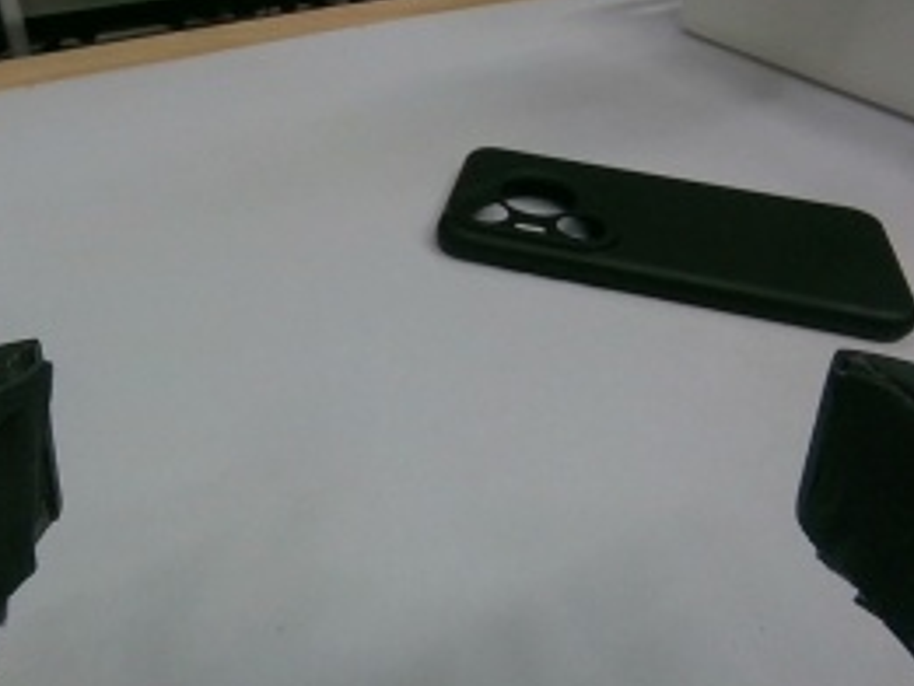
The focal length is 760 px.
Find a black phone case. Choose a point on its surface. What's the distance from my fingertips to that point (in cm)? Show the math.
Where the fingertips would meet: at (422, 398), depth ≈ 11.4 cm
Black phone case: at (786, 260), depth ≈ 26.9 cm
Ahead = object depth − fingertip depth = 26.9 − 11.4 = 15.5 cm
Right of the fingertips ≈ 14.3 cm
Down from the fingertips ≈ -3.8 cm
Total distance = √(ahead² + right² + down²) = √(15.5² + 14.3² + (-3.8)²) = 21.4 cm
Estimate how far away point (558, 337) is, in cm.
24.8
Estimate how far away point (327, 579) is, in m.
0.179
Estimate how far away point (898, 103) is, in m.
0.388
